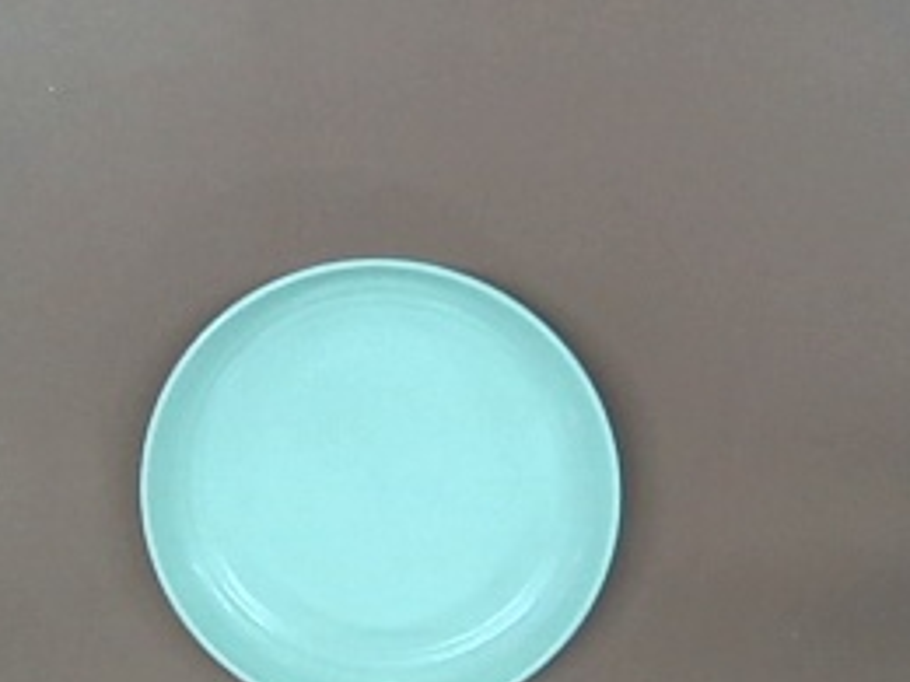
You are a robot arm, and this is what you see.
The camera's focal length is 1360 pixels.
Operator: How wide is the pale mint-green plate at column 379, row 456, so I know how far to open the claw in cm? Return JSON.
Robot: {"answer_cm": 19.8}
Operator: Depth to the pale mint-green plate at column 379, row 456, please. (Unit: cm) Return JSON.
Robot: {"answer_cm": 57.9}
